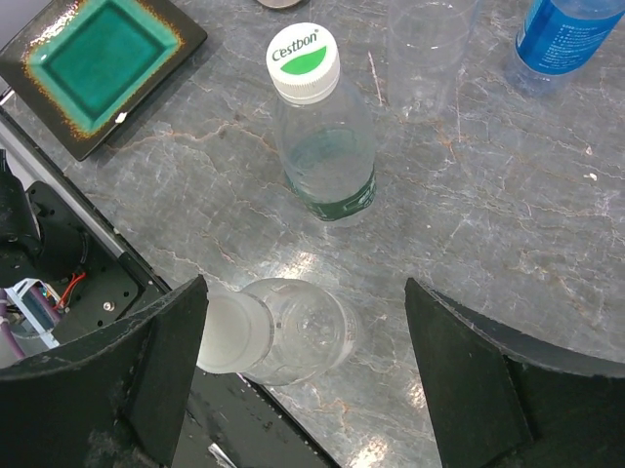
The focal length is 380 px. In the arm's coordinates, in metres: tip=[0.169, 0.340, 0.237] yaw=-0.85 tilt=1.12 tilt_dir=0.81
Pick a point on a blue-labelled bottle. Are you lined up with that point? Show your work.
Blue-labelled bottle: pixel (561, 34)
Where the gripper would land if it went straight down: (350, 314)
Error right in the image ≈ 0.176 m
Error up in the image ≈ 0.203 m
Image right, in the arm's axes = (cos(yaw), sin(yaw)) = (cos(-0.85), sin(-0.85)) = (0.660, -0.751)
Image up, in the arm's axes = (-sin(yaw), cos(yaw)) = (0.751, 0.660)
Move = error right × image right + error up × image up = 0.176 × (0.660, -0.751) + 0.203 × (0.751, 0.660) = (0.269, 0.002) m
Target = tip + move = (0.169, 0.340) + (0.269, 0.002) = (0.438, 0.342) m
Length of the move = √(0.269² + 0.002²) = 0.269 m
Lined up (within 0.02 m)? 0.269 ≥ 0.02, so no
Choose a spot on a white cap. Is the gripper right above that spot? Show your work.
White cap: pixel (303, 54)
Where the gripper would land if it went straight down: (350, 314)
Error right in the image ≈ 0.001 m
Error up in the image ≈ 0.099 m
Image right, in the arm's axes = (cos(yaw), sin(yaw)) = (cos(-0.85), sin(-0.85)) = (0.660, -0.751)
Image up, in the arm's axes = (-sin(yaw), cos(yaw)) = (0.751, 0.660)
Move = error right × image right + error up × image up = 0.001 × (0.660, -0.751) + 0.099 × (0.751, 0.660) = (0.075, 0.065) m
Target = tip + move = (0.169, 0.340) + (0.075, 0.065) = (0.244, 0.405) m
Length of the move = √(0.075² + 0.065²) = 0.099 m
Lined up (within 0.02 m)? 0.099 ≥ 0.02, so no
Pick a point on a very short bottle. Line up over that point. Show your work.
Very short bottle: pixel (324, 134)
Where the gripper would land if it went straight down: (350, 314)
Error right in the image ≈ 0.004 m
Error up in the image ≈ 0.085 m
Image right, in the arm's axes = (cos(yaw), sin(yaw)) = (cos(-0.85), sin(-0.85)) = (0.660, -0.751)
Image up, in the arm's axes = (-sin(yaw), cos(yaw)) = (0.751, 0.660)
Move = error right × image right + error up × image up = 0.004 × (0.660, -0.751) + 0.085 × (0.751, 0.660) = (0.066, 0.053) m
Target = tip + move = (0.169, 0.340) + (0.066, 0.053) = (0.235, 0.393) m
Length of the move = √(0.066² + 0.053²) = 0.085 m
Lined up to begin with (within 0.02 m)? 0.085 ≥ 0.02, so no
